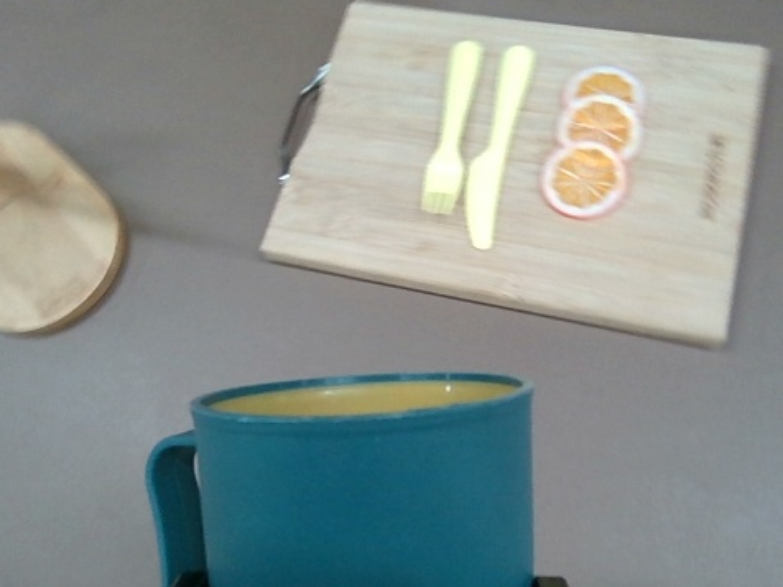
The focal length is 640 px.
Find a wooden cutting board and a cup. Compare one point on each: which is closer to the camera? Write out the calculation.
Wooden cutting board: pixel (647, 267), depth: about 42.6 cm
Cup: pixel (351, 512), depth: about 11.0 cm
Compare the depths: 11.0 < 42.6
Answer: cup
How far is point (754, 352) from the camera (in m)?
0.42
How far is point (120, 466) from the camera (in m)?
0.45
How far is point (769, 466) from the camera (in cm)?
39.4
